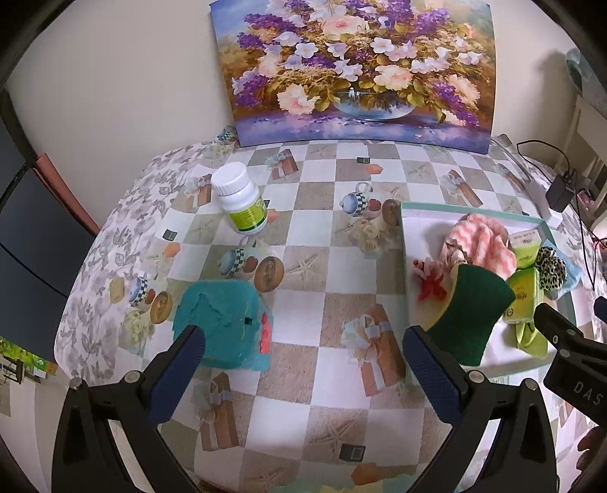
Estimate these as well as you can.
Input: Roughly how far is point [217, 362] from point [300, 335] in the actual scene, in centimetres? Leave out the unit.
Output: 11.0
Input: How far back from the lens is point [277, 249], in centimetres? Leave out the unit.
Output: 32.6
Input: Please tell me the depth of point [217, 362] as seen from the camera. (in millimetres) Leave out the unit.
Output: 171
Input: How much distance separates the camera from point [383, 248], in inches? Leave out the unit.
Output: 11.7
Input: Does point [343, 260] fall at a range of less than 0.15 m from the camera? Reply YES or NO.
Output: NO
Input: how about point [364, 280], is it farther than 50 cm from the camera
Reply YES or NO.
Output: NO
